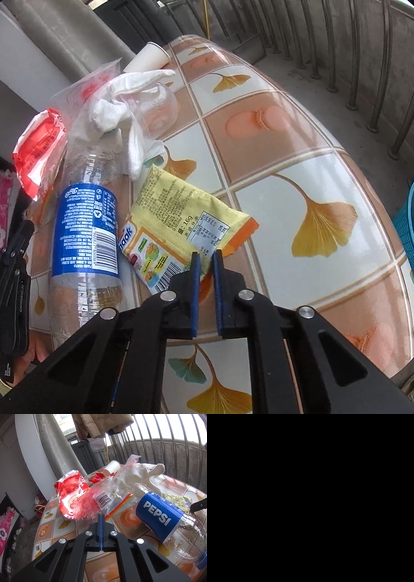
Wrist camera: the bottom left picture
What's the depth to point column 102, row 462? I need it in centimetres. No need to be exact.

approx. 160cm

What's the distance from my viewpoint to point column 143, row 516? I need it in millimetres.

approx. 134mm

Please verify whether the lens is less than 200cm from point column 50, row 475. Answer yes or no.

yes

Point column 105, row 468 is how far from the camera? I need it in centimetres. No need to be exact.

approx. 41cm

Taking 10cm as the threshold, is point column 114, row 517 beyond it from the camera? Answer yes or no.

yes

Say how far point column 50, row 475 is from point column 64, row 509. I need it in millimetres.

approx. 822mm

